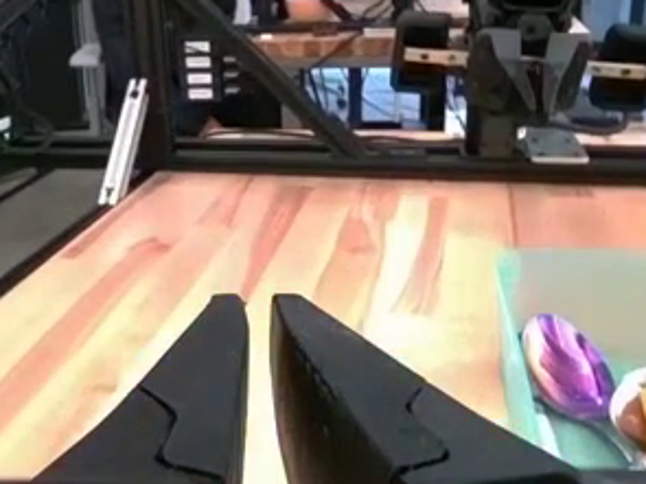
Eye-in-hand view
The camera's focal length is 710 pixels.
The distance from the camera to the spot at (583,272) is 42.9 cm.
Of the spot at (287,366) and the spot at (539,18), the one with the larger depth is the spot at (539,18).
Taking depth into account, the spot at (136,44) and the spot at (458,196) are 36.8 cm apart.
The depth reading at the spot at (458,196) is 70.0 cm.
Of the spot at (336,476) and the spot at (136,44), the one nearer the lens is the spot at (336,476).
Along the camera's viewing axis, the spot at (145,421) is 6.6 cm out.
